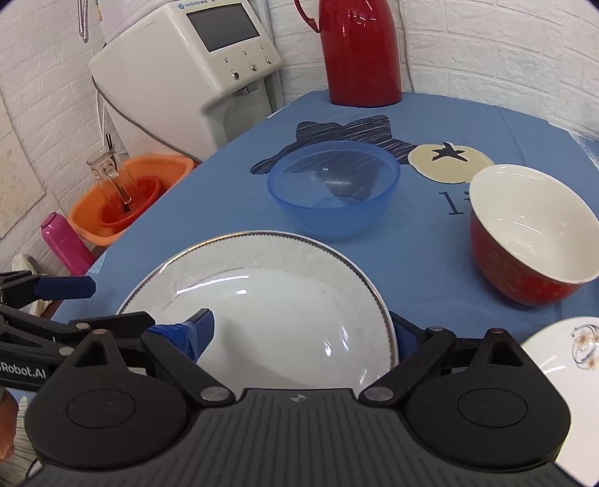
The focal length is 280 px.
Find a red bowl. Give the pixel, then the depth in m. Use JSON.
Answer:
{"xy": [524, 232], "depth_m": 0.159}

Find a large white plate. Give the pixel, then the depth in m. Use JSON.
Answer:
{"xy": [284, 270], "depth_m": 0.165}

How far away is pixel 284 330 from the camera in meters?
0.147

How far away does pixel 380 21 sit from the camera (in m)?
0.330

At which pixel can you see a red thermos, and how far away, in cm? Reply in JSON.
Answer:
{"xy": [359, 52], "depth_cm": 36.9}

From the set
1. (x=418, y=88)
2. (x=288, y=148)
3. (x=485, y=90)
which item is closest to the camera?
(x=288, y=148)

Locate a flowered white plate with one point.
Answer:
(562,355)

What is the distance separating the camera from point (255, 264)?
0.170 meters

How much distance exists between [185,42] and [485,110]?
53.0 centimetres

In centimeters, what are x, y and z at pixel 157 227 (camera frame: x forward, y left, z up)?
(27.4, 15.3, 1.8)

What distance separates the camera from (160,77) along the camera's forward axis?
0.422m

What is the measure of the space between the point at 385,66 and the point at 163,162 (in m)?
0.526

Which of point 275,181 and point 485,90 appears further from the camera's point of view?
point 485,90

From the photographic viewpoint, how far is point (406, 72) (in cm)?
44.5

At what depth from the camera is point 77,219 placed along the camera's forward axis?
51.9 cm

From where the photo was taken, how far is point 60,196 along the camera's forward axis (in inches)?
22.91

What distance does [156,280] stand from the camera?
161 mm

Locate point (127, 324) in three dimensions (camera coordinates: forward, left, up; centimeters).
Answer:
(11.3, 8.3, -3.9)

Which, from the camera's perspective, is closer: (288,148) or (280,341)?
(280,341)

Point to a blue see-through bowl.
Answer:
[333, 187]

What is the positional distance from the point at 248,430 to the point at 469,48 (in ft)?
1.929

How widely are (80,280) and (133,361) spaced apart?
14.8 cm
